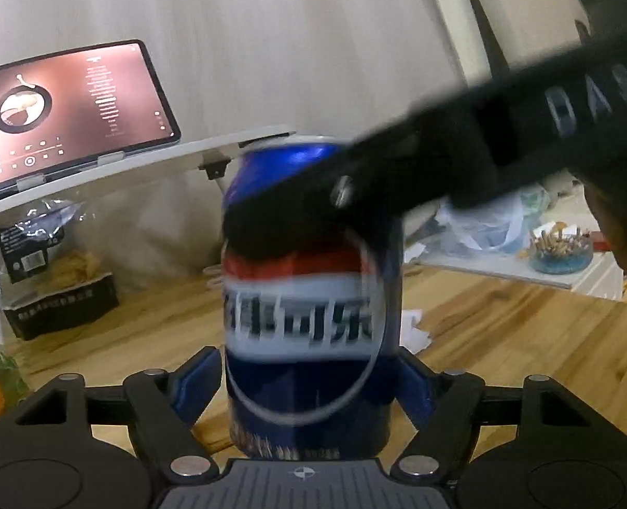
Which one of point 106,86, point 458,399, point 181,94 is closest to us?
point 458,399

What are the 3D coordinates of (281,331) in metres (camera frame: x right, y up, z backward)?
(-0.009, -0.021, -0.107)

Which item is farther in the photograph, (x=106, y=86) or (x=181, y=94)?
(x=181, y=94)

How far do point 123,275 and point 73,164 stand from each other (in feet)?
1.38

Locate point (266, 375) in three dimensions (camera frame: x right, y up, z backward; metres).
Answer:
(-0.014, -0.035, -0.108)

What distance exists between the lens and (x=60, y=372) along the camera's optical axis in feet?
1.29

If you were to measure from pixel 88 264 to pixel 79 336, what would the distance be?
0.15 metres

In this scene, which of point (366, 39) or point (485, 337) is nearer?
point (485, 337)

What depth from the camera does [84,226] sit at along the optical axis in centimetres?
62.5

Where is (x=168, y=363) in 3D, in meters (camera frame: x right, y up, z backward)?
(-0.151, -0.113, -0.374)

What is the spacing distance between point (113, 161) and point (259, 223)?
0.991 ft

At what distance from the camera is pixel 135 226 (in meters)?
0.70

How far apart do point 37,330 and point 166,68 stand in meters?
0.55

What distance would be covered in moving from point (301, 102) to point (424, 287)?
536 mm

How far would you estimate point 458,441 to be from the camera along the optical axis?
67mm

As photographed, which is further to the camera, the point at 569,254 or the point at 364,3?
the point at 364,3

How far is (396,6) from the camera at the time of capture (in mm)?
878

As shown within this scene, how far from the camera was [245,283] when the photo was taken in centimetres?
11.0

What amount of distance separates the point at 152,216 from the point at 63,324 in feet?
0.88

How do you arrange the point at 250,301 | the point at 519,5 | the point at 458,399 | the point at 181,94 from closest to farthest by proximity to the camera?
1. the point at 458,399
2. the point at 250,301
3. the point at 181,94
4. the point at 519,5

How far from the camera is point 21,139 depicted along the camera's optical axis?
29.4 centimetres

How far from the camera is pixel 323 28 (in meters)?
0.79

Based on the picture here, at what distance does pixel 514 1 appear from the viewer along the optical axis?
1104 millimetres
